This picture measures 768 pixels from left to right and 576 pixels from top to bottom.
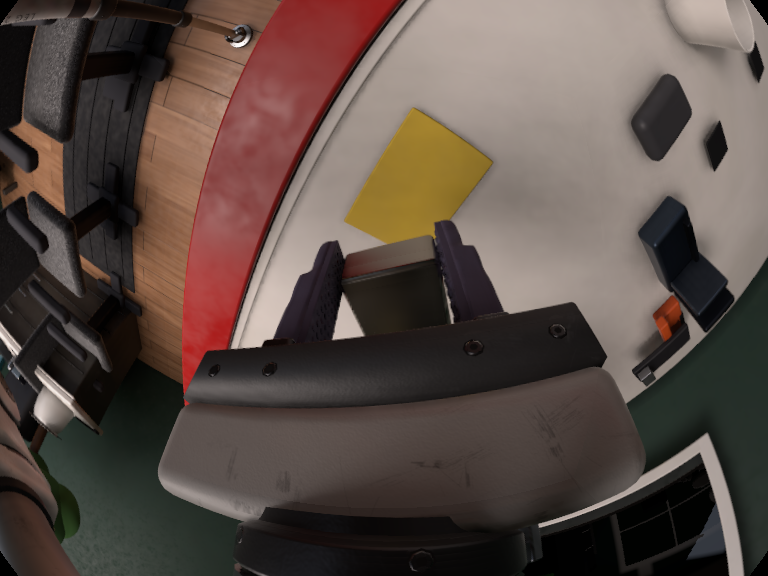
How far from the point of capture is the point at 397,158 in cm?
23.2

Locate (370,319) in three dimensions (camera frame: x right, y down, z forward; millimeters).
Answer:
(-7, 17, 147)

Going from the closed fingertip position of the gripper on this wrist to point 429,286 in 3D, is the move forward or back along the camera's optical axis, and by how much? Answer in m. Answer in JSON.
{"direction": "back", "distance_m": 0.018}

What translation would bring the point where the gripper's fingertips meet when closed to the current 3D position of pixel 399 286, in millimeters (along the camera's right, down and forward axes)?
(5, 22, -18)

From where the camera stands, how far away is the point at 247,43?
2.103ft

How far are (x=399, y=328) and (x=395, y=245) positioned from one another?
0.045 m

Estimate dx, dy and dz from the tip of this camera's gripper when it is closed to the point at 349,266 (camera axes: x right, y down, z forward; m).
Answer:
(-0.020, 0.012, -0.010)

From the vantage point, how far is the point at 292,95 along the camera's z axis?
0.619 feet

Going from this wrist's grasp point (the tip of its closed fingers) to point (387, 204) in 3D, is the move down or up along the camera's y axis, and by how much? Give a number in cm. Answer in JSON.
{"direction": "up", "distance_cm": 5.7}

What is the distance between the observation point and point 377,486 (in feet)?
0.127

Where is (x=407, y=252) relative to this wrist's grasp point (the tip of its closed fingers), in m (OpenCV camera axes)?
(0.009, 0.005, -0.015)

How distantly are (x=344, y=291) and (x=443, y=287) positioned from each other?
0.048 metres

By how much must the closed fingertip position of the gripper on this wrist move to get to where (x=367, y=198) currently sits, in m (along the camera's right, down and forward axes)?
(-0.018, -0.062, 0.105)

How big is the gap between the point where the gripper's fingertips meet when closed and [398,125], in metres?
0.137

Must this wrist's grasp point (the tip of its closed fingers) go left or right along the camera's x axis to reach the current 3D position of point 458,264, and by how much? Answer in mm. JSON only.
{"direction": "right", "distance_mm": 26}

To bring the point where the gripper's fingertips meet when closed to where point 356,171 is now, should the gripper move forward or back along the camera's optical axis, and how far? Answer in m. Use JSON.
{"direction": "forward", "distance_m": 0.094}

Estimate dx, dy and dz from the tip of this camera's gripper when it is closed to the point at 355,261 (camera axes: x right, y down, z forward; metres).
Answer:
(-0.017, 0.009, -0.007)

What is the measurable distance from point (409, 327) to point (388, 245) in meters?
0.045

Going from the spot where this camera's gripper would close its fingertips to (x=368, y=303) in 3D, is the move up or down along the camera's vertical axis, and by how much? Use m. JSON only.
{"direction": "down", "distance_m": 0.030}

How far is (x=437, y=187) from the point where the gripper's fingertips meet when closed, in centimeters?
12.9
